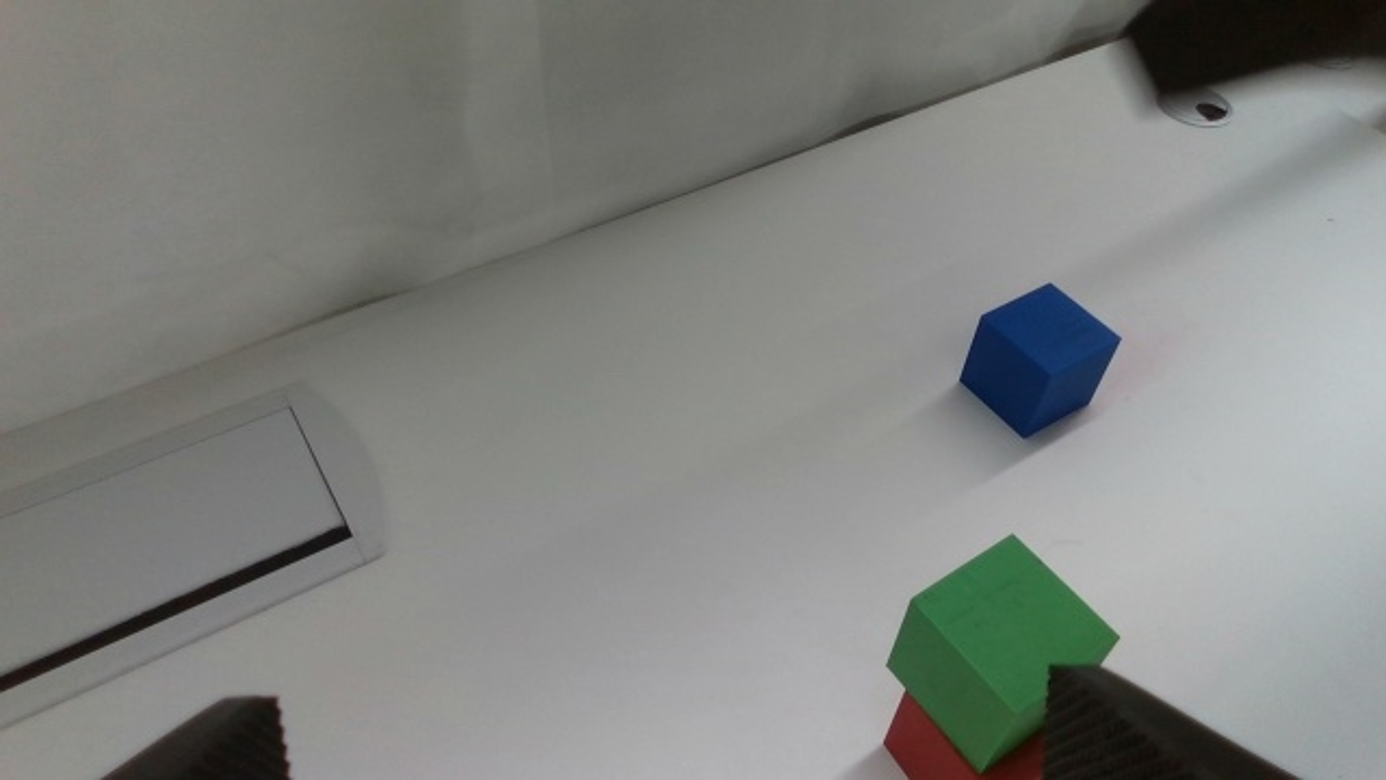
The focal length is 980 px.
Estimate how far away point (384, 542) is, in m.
0.442
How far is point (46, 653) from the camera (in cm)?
40.3
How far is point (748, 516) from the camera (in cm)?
45.0
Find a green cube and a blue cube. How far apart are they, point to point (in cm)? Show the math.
Green cube: pixel (999, 620), depth ≈ 29.0 cm
Blue cube: pixel (1042, 349), depth ≈ 44.9 cm
Offset in the image plane ≈ 11.1 cm
Depth offset = 44.9 - 29.0 = 15.9 cm
Total distance = √(offset in the image plane² + depth offset²) = √(11.1² + 15.9²) = 19.4 cm
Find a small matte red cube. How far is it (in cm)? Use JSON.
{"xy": [906, 733], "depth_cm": 33.4}
